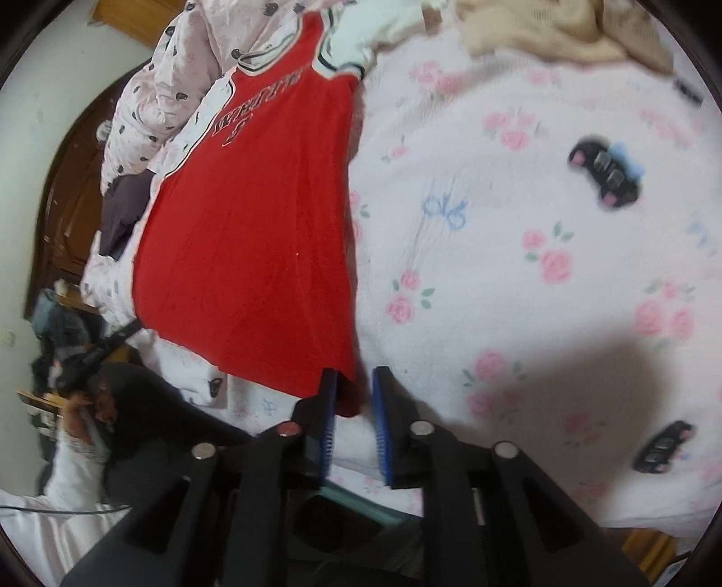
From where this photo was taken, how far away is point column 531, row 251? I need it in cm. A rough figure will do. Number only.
8
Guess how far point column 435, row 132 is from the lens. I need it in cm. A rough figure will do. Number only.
11
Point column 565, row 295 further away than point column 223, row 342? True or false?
False
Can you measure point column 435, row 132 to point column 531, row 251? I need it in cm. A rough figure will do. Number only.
7
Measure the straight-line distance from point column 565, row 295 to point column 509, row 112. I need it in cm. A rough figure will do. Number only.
8
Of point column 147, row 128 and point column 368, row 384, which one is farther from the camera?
point column 147, row 128
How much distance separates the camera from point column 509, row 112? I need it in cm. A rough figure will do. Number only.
9
